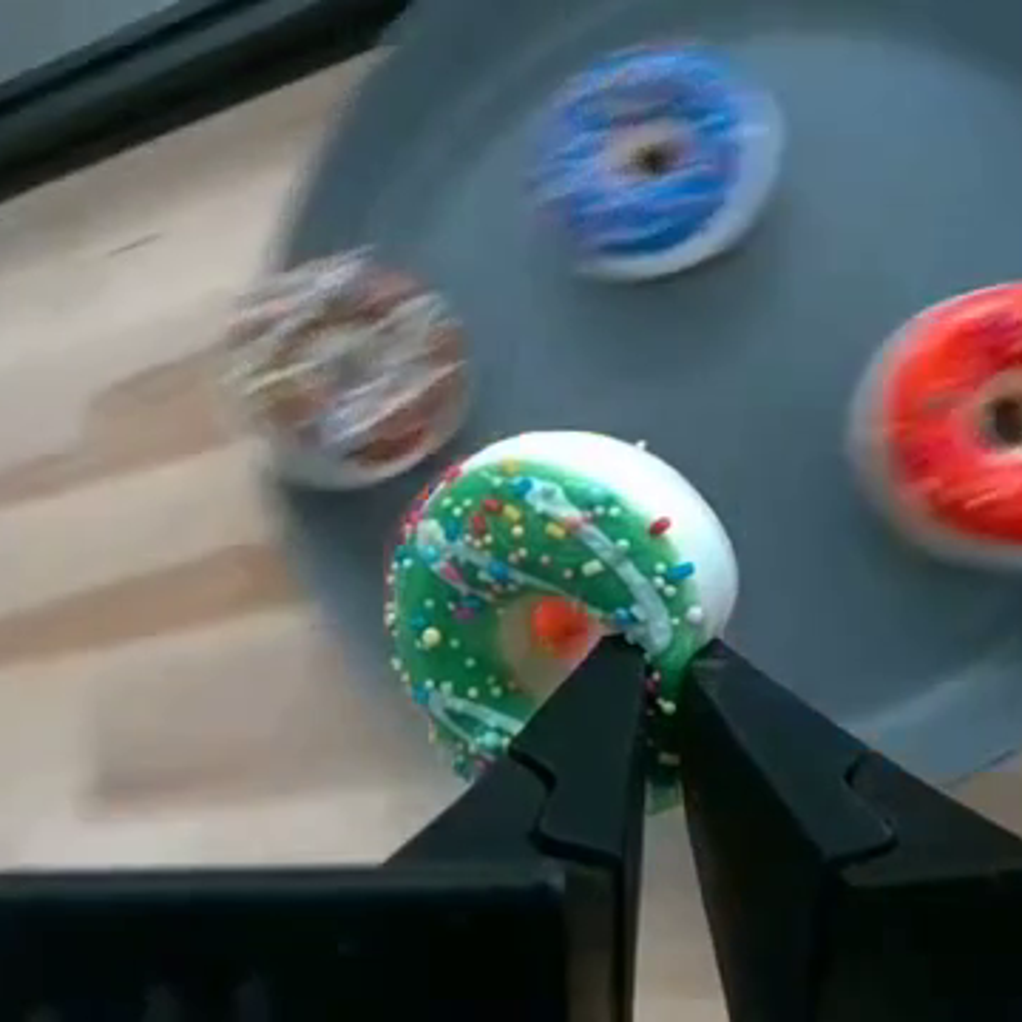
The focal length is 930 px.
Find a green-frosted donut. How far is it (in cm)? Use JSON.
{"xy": [552, 580], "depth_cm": 10.6}
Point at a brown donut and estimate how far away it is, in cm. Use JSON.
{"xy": [347, 361], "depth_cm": 19.8}
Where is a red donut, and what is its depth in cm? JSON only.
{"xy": [1020, 418], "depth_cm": 15.6}
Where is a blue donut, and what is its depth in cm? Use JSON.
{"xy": [648, 151], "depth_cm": 18.7}
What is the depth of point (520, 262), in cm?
21.0
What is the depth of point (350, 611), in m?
0.207
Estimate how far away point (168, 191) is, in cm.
25.5
